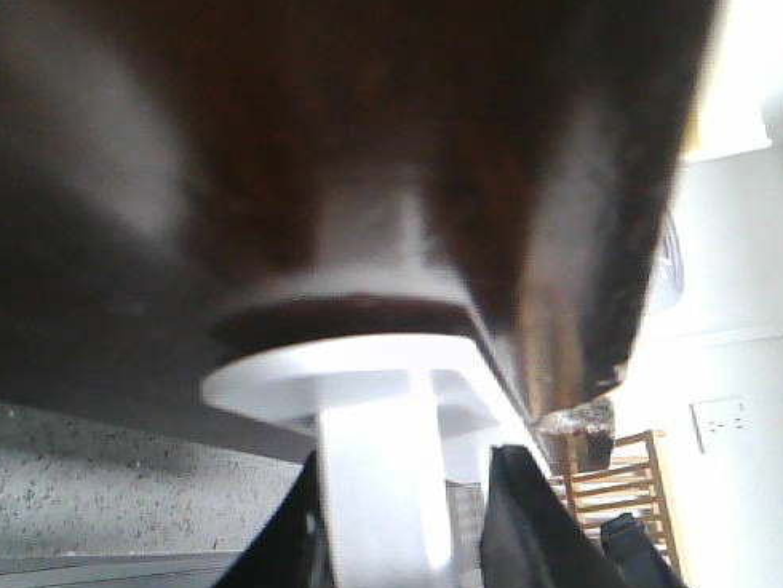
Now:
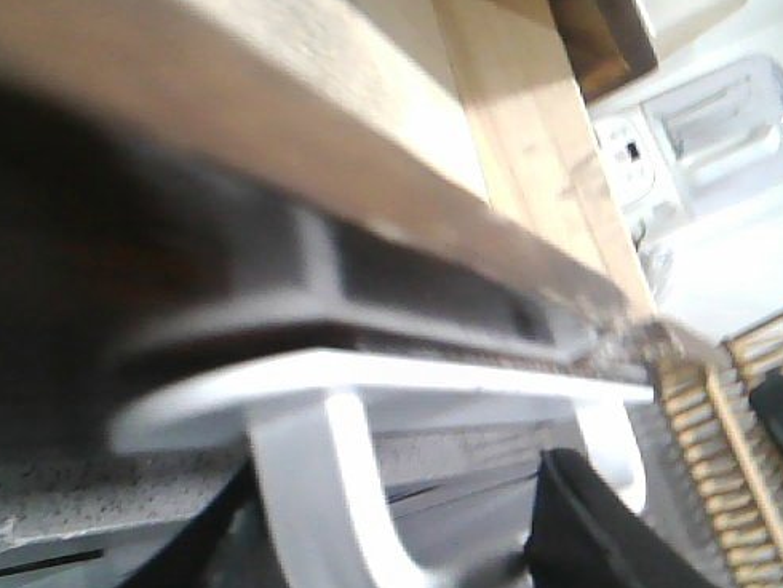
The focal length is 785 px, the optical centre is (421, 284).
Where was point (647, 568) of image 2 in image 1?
on the gripper
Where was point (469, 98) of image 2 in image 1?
hidden
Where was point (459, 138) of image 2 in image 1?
hidden
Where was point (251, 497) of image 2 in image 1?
on the gripper
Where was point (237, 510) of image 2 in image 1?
on the gripper
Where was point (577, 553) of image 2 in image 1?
on the gripper
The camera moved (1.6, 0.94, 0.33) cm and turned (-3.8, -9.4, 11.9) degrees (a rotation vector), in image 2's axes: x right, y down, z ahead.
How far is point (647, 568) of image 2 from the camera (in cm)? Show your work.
Match in image 1: it moves with the camera, so can't triangulate
Estimated depth ≈ 8.3 cm
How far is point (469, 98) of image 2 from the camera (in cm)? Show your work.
Match in image 1: hidden, so can't triangulate
Estimated depth ≈ 37.0 cm
